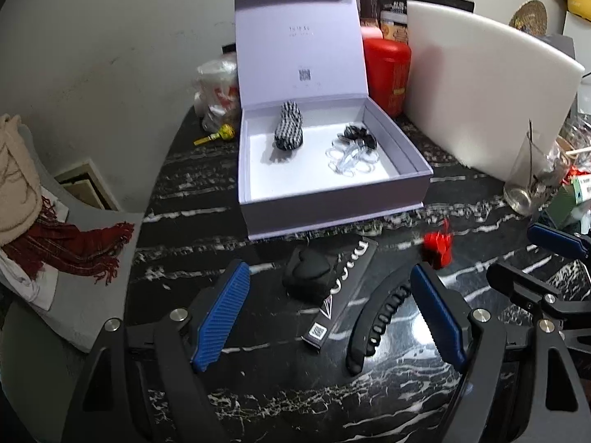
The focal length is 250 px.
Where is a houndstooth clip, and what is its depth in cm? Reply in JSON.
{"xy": [288, 125], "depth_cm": 35.7}
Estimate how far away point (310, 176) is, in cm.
35.5
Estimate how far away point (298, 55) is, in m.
0.381
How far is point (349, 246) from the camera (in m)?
0.277
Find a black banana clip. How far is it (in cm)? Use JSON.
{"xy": [376, 322], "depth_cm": 20.3}
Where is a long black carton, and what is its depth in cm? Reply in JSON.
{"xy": [343, 294], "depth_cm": 21.1}
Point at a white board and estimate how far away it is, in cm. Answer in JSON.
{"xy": [489, 90], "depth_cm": 29.8}
